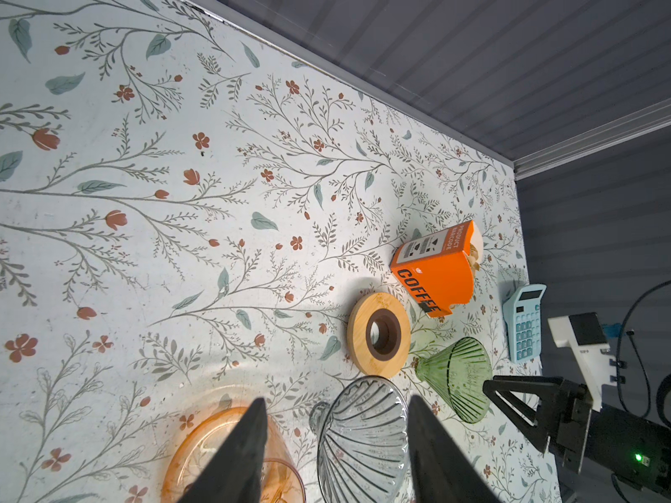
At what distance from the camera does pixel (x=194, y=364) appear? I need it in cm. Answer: 26.1
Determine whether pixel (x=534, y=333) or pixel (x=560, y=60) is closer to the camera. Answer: pixel (x=560, y=60)
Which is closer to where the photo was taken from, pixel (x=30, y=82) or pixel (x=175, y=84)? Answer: pixel (x=30, y=82)
